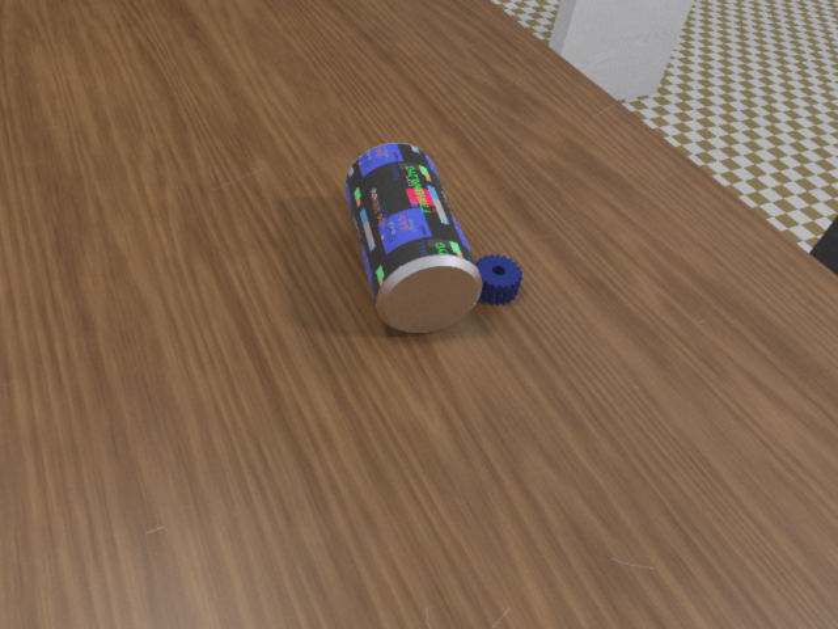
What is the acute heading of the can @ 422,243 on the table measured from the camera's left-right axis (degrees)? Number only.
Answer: 76
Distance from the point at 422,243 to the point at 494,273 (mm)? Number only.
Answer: 88
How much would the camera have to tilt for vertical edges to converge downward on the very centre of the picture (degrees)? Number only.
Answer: 43
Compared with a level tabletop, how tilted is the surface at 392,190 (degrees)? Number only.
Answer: 22
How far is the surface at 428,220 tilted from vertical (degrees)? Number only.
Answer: 85
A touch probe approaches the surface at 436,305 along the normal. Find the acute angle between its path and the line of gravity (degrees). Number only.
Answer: 90
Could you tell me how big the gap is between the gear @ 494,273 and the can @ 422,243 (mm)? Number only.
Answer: 12
